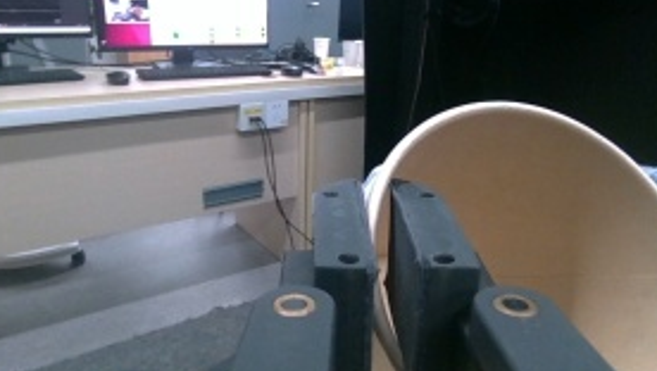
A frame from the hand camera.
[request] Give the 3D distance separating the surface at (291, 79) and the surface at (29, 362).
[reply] It's about 1.15 meters.
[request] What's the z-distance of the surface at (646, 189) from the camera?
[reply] About 0.15 meters from the camera.
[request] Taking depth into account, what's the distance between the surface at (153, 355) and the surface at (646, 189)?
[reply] ~1.53 meters
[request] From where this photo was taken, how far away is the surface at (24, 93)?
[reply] Around 1.34 meters.
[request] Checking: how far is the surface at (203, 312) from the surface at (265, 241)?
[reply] Looks like 0.51 meters.
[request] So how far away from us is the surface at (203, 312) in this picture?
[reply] It's roughly 1.69 meters from the lens.
